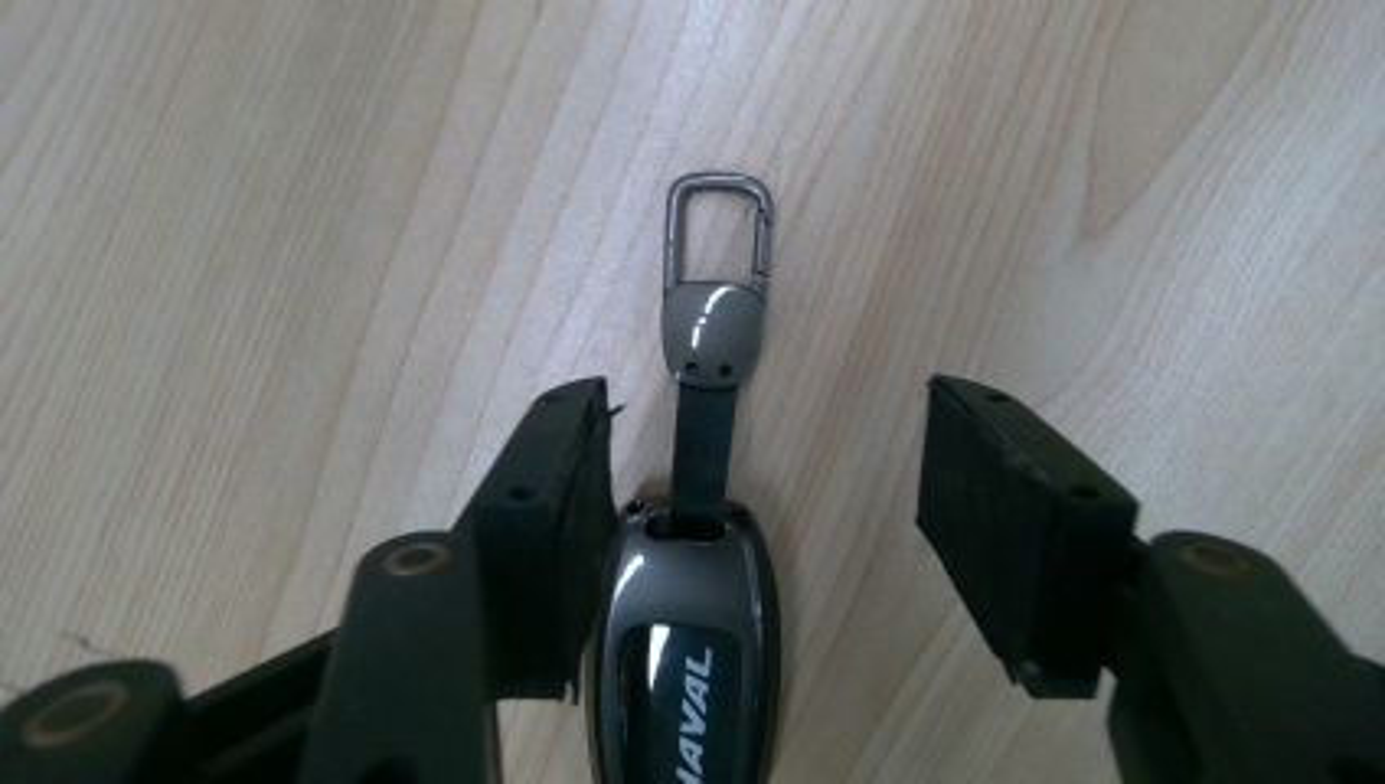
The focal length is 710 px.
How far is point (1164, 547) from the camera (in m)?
0.069
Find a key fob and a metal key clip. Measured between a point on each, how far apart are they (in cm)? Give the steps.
Key fob: at (684, 658), depth ≈ 14.2 cm
Metal key clip: at (713, 311), depth ≈ 13.9 cm
Offset in the image plane ≈ 6.9 cm
Depth offset = 14.2 - 13.9 = 0.3 cm
Distance = √(offset in the image plane² + depth offset²) = √(6.9² + 0.3²) = 6.9 cm
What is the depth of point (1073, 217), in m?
0.139
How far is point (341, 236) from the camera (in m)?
0.149
